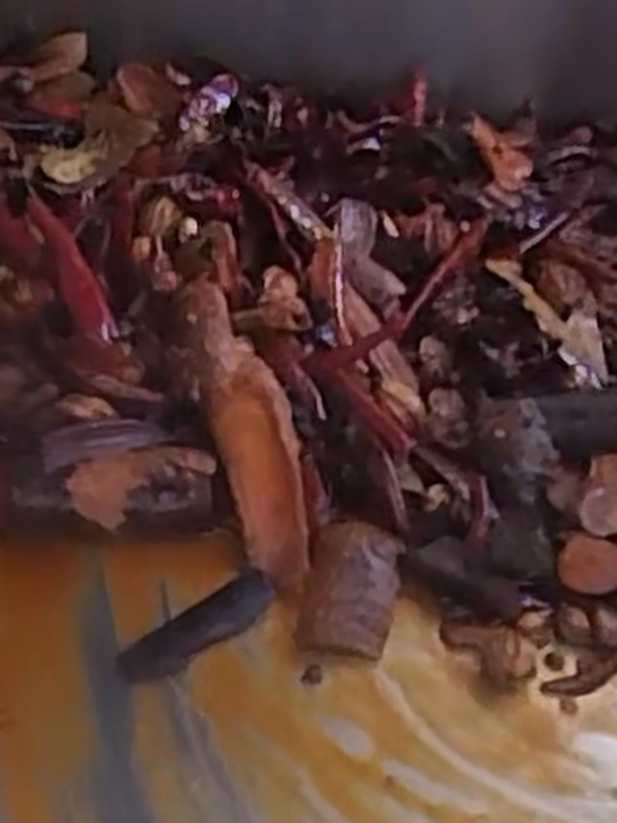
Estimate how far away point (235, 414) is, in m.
0.369
